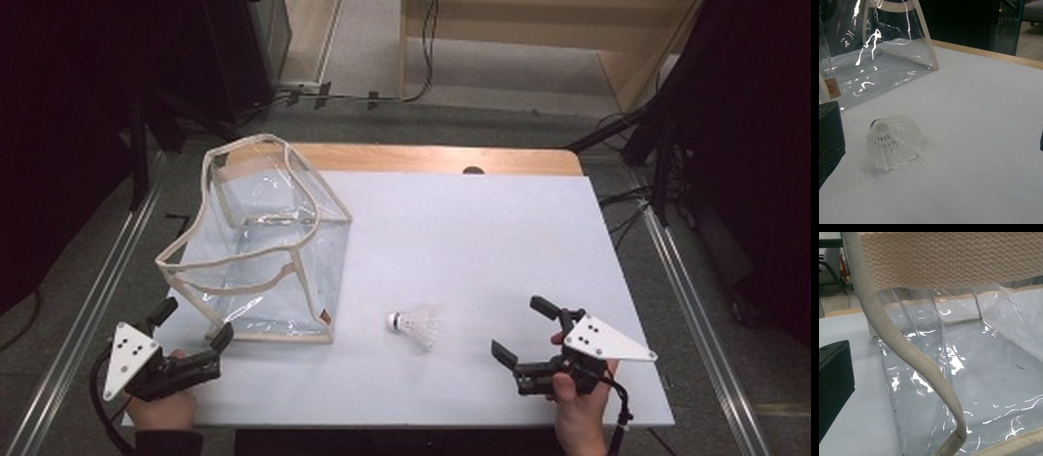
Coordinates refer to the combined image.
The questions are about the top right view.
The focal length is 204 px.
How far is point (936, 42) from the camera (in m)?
0.70
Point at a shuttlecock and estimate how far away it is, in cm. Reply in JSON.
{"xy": [893, 142], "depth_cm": 26.7}
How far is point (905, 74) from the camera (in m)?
0.44
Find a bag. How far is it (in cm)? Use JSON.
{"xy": [856, 51], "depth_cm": 51.7}
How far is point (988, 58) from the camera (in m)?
0.49
